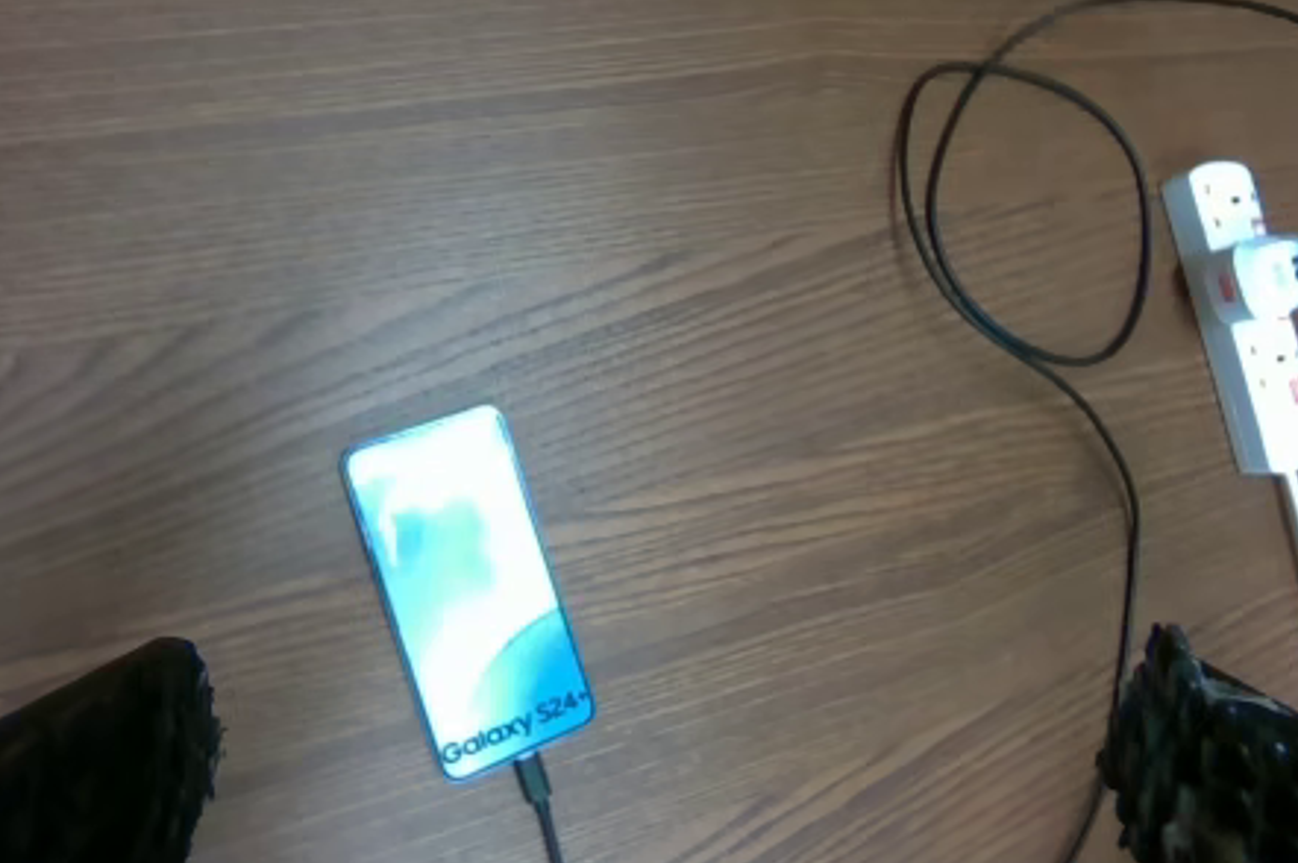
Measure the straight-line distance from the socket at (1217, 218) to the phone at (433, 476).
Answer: Roughly 51.9cm
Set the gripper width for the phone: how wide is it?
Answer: Roughly 7.3cm
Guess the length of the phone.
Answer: Roughly 15.7cm
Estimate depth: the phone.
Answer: Roughly 44.1cm
